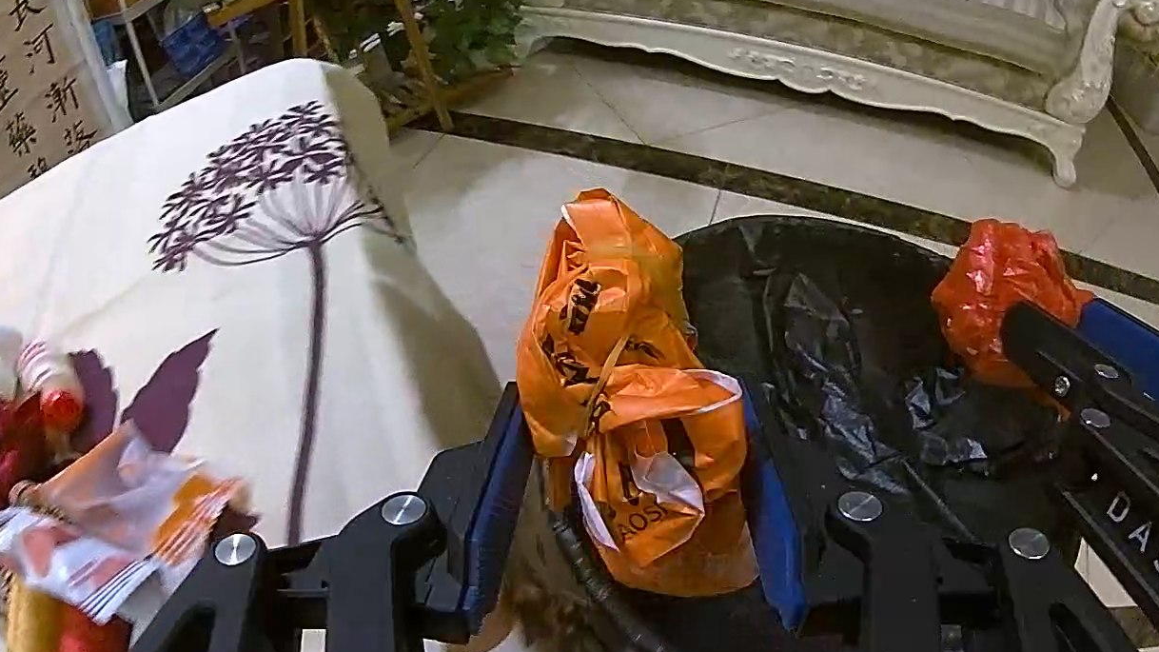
Looking at the knotted orange shopping bag at (635, 431), how wide is it? 35 mm
Where along the depth axis is the knotted orange shopping bag at (635, 431), counting from the camera? 93 mm
How far does the camera sit from the red plastic bag at (1005, 264)? 154 mm
